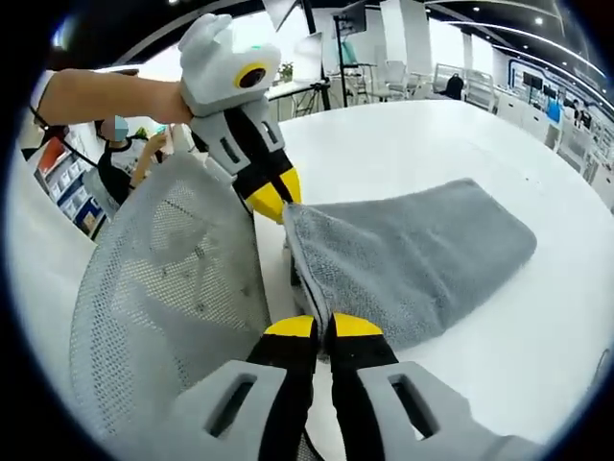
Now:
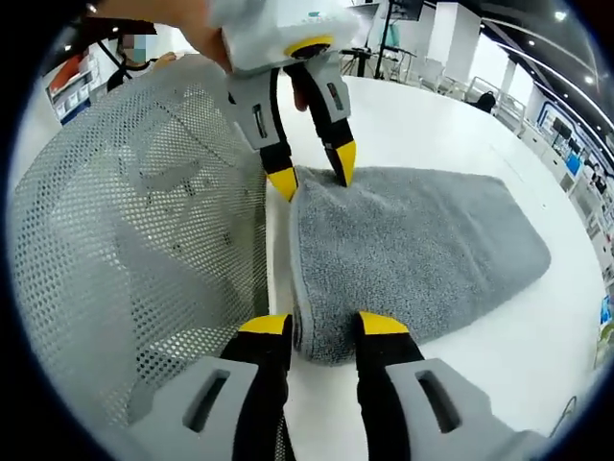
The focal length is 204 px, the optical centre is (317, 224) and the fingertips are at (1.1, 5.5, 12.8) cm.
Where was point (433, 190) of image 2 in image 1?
[396, 219]
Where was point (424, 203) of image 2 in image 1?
[389, 232]
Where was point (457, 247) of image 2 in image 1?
[422, 269]
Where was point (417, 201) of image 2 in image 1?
[383, 231]
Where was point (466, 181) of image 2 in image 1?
[430, 197]
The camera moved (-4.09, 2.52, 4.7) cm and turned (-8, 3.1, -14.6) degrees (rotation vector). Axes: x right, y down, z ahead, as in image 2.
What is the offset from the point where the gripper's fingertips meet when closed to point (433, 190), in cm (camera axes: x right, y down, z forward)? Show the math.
In image 1: (396, 219)
Lens distortion: too large to triangulate
Depth ≈ 19.1 cm
Right of the camera ≈ 12.3 cm
Down from the camera ≈ -3.6 cm
Offset = (right, down, depth) - fingertips = (12.3, -3.6, 19.1) - (1.1, 5.5, 12.8) = (11.2, -9.1, 6.3) cm
Between the fingers? no
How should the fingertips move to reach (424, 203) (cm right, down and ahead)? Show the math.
In image 1: (389, 232)
Lens distortion: too large to triangulate
Depth ≈ 18.3 cm
Right of the camera ≈ 10.6 cm
Down from the camera ≈ -2.1 cm
Offset = (right, down, depth) - fingertips = (10.6, -2.1, 18.3) - (1.1, 5.5, 12.8) = (9.5, -7.6, 5.5) cm
Between the fingers? no
